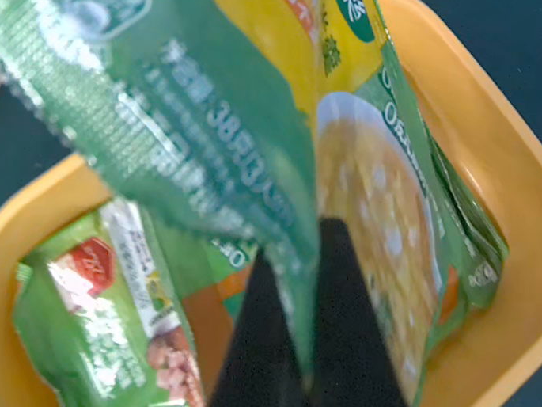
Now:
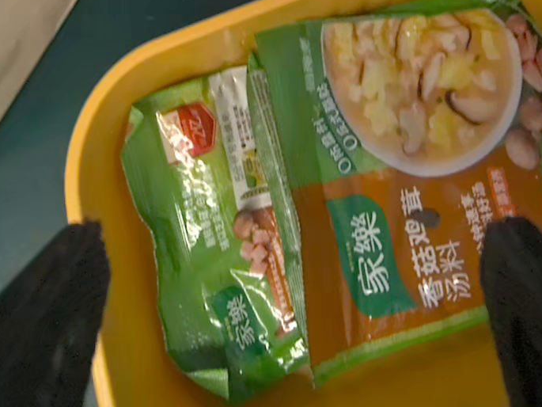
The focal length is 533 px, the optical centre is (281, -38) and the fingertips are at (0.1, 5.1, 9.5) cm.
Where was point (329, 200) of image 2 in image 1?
[226, 299]
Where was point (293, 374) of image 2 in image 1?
out of view
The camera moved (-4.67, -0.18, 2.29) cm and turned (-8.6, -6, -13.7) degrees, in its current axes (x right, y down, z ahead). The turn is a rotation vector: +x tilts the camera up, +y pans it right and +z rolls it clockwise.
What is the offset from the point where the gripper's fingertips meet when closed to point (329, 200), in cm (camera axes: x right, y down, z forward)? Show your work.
Match in image 1: (226, 299)
Lens distortion: small
Corrected for the turn = (226, 299) rotated by (8.6, 6, 13.7) degrees = (221, 180)
Disparity in x = 221 - 329 = -108 px
Pixels from centre = 221 - 281 = -60 px
Depth = (focal length * move right - pixels from centre * move ahead) / disparity = (533 * (-4.67) - (-60) * 2.29) / (-108) = (-2489.11 - (-137.4)) / (-108) = -2351.71 / (-108) = 21.8 cm
Right of the camera: about 2.0 cm
Down from the camera: about 9.1 cm
From the fingertips = (right, down, depth) - fingertips = (2.0, 9.1, 21.8) - (0.1, 5.1, 9.5) = (1.9, 4.0, 12.3) cm
Would the fingertips close on that exact spot? no
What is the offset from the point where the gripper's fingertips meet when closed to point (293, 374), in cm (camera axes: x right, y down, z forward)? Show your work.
Match in image 1: out of view, so can't triangulate
Estimated depth: about 23.5 cm
Right of the camera: about 0.6 cm
Down from the camera: about 17.0 cm
From the fingertips = (right, down, depth) - fingertips = (0.6, 17.0, 23.5) - (0.1, 5.1, 9.5) = (0.5, 11.9, 14.0) cm
Would the fingertips close on that exact spot? no
